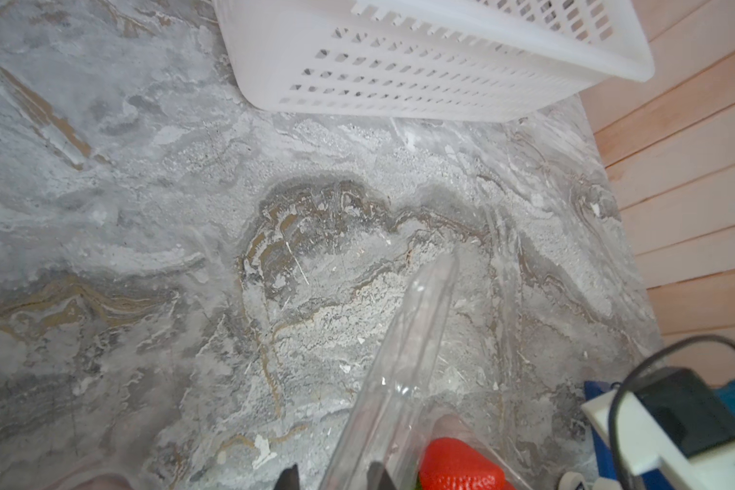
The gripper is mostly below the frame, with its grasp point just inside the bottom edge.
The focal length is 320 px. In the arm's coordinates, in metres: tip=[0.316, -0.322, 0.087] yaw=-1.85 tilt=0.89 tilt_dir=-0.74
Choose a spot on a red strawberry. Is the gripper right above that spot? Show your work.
Red strawberry: pixel (459, 479)
Going straight down, the gripper lands at: (263, 449)
Error right in the picture ≈ 0.090 m
Error up in the picture ≈ -0.015 m
Picture right, in the arm's axes = (cos(yaw), sin(yaw)) = (cos(-1.85), sin(-1.85)) = (-0.276, -0.961)
Picture up, in the arm's axes = (-sin(yaw), cos(yaw)) = (0.961, -0.276)
Move = error right × picture right + error up × picture up = 0.090 × (-0.276, -0.961) + (-0.015) × (0.961, -0.276) = (-0.039, -0.082) m
New position = tip + move = (0.316, -0.322) + (-0.039, -0.082) = (0.277, -0.404) m
Distance to move = √((-0.039)² + (-0.082)²) = 0.091 m
Lined up (within 0.02 m)? 0.091 ≥ 0.02, so no
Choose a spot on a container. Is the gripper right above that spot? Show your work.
Container: pixel (398, 383)
Going straight down, the gripper lands at: (263, 449)
Error right in the picture ≈ 0.082 m
Error up in the picture ≈ 0.030 m
Picture right, in the arm's axes = (cos(yaw), sin(yaw)) = (cos(-1.85), sin(-1.85)) = (-0.276, -0.961)
Picture up, in the arm's axes = (-sin(yaw), cos(yaw)) = (0.961, -0.276)
Move = error right × picture right + error up × picture up = 0.082 × (-0.276, -0.961) + 0.030 × (0.961, -0.276) = (0.006, -0.087) m
New position = tip + move = (0.316, -0.322) + (0.006, -0.087) = (0.322, -0.409) m
Distance to move = √(0.006² + (-0.087)²) = 0.087 m
Lined up (within 0.02 m)? 0.087 ≥ 0.02, so no
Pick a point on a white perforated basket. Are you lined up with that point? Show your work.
White perforated basket: pixel (465, 59)
Going straight down, the gripper lands at: (263, 449)
Error right in the picture ≈ 0.084 m
Error up in the picture ≈ 0.196 m
Picture right, in the arm's axes = (cos(yaw), sin(yaw)) = (cos(-1.85), sin(-1.85)) = (-0.276, -0.961)
Picture up, in the arm's axes = (-sin(yaw), cos(yaw)) = (0.961, -0.276)
Move = error right × picture right + error up × picture up = 0.084 × (-0.276, -0.961) + 0.196 × (0.961, -0.276) = (0.165, -0.135) m
New position = tip + move = (0.316, -0.322) + (0.165, -0.135) = (0.481, -0.457) m
Distance to move = √(0.165² + (-0.135)²) = 0.213 m
Lined up (within 0.02 m)? 0.213 ≥ 0.02, so no
